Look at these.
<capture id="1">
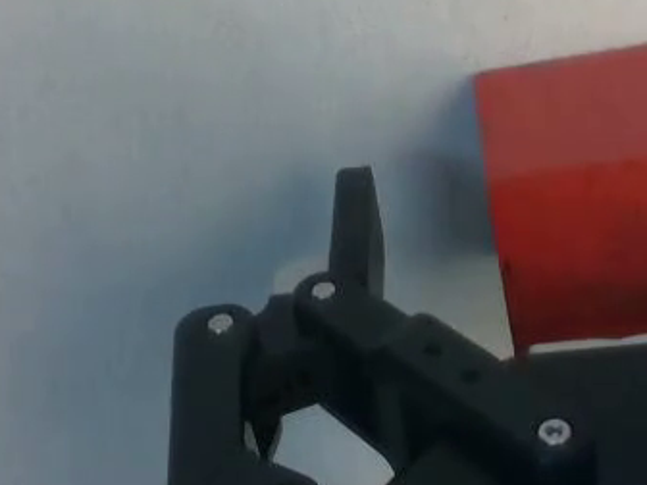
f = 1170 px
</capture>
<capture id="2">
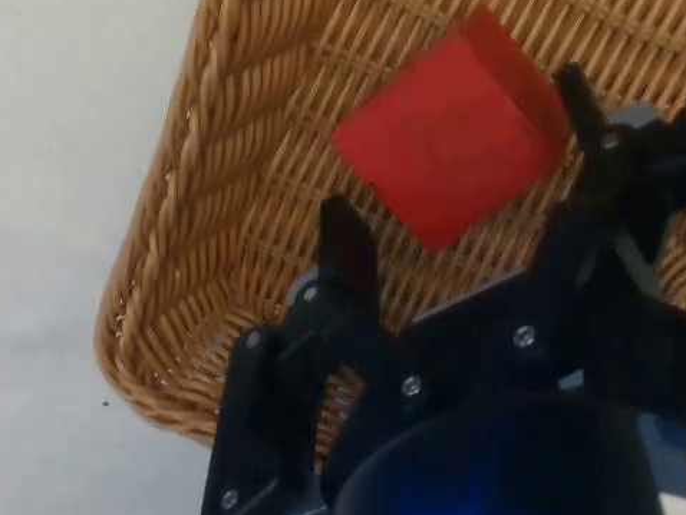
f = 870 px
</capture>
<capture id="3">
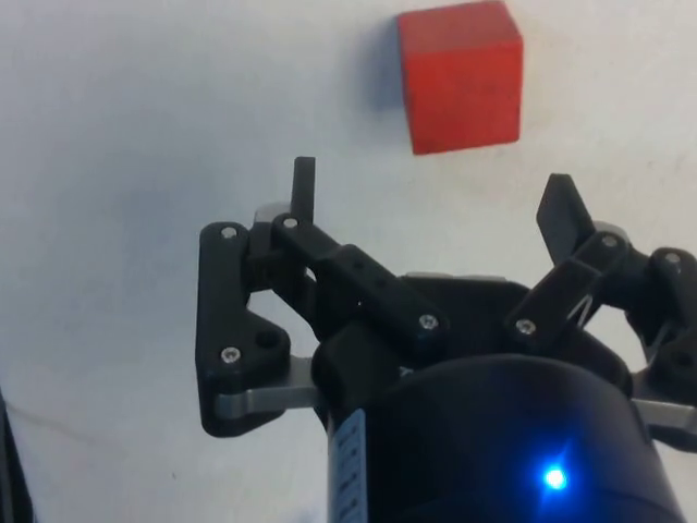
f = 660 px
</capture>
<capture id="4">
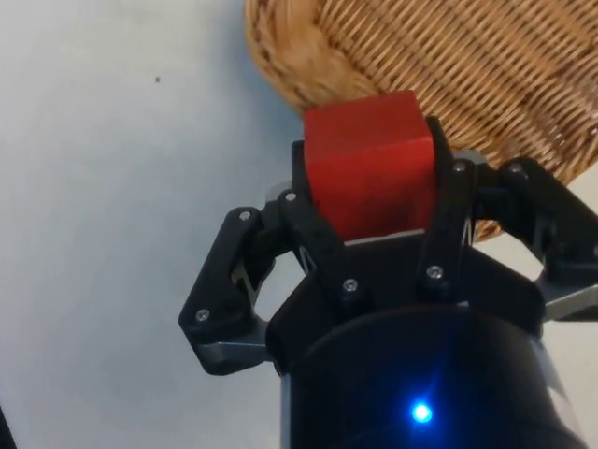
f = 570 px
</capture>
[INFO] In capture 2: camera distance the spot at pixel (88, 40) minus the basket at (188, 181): 59 mm.
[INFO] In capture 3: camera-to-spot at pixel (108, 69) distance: 339 mm.
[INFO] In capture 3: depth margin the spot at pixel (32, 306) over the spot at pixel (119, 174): 63 mm.
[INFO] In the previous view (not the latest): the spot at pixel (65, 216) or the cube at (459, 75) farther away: The spot at pixel (65, 216).
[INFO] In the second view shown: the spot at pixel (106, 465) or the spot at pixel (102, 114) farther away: The spot at pixel (106, 465).
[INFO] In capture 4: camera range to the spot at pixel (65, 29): 340 mm.
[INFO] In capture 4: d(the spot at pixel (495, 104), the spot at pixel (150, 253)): 251 mm.
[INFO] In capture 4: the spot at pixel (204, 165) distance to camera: 379 mm.
